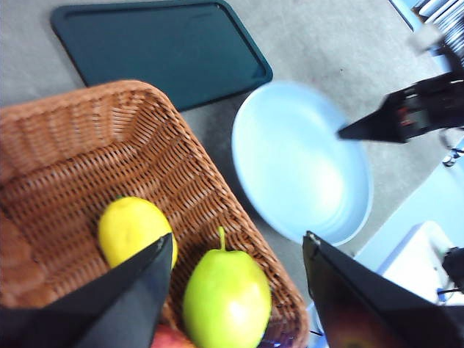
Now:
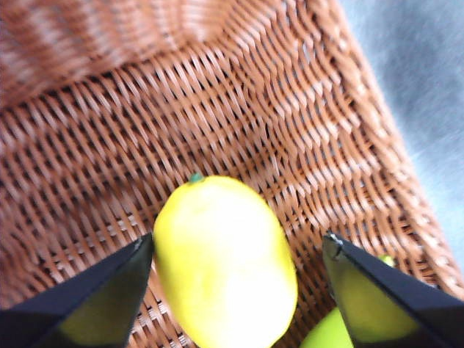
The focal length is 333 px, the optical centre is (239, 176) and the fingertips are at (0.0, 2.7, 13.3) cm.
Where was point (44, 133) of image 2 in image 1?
[41, 188]
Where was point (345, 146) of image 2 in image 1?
[198, 182]
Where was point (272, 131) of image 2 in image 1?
[162, 182]
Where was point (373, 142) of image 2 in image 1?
[208, 177]
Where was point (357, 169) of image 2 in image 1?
[205, 193]
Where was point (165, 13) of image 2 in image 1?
[100, 128]
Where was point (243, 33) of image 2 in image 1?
[142, 136]
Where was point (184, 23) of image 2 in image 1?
[110, 133]
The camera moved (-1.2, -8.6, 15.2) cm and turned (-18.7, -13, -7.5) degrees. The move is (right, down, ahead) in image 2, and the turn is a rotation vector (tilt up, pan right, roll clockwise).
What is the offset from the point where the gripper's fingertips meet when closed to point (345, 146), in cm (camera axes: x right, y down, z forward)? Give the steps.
Same point in image 1: (198, 182)
Lens distortion: small
With the camera's turn undone = (198, 182) rotated by (18.7, 13, 7.5) degrees = (281, 69)
Parallax in y = 69 - 146 = -77 px
Pixels from centre = 69 - 176 = -107 px
Depth = (focal length × move down - pixels from centre × move ahead) / parallax = (333 × (-8.6) - (-107) × 15.2) / (-77) = (-2863.8 - (-1626.4)) / (-77) = -1237.4 / (-77) = 16.1 cm
Right of the camera = (x - centre x) × depth / focal length = (345 - 239) × 16.1 / 333 = 5.1 cm
Down from the camera = (y - centre y) × depth / focal length = (146 - 176) × 16.1 / 333 = -1.5 cm
From the fingertips = (right, down, depth) - fingertips = (5.1, -1.5, 16.1) - (0.0, 2.7, 13.3) = (5.1, -4.2, 2.8) cm
Between the fingers? no
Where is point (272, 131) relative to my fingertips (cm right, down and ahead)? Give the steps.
Same point in image 1: (162, 182)
Lens distortion: small
With the camera's turn undone = (162, 182) rotated by (18.7, 13, 7.5) degrees = (245, 66)
Parallax in y = 66 - 131 = -65 px
Pixels from centre = 66 - 176 = -110 px
Depth = (focal length × move down - pixels from centre × move ahead) / parallax = (333 × (-8.6) - (-110) × 15.2) / (-65) = (-2863.8 - (-1672)) / (-65) = -1191.8 / (-65) = 18.3 cm
Right of the camera = (x - centre x) × depth / focal length = (272 - 239) × 18.3 / 333 = 1.8 cm
Down from the camera = (y - centre y) × depth / focal length = (131 - 176) × 18.3 / 333 = -2.5 cm
From the fingertips = (right, down, depth) - fingertips = (1.8, -2.5, 18.3) - (0.0, 2.7, 13.3) = (1.8, -5.2, 5.0) cm
Between the fingers? no
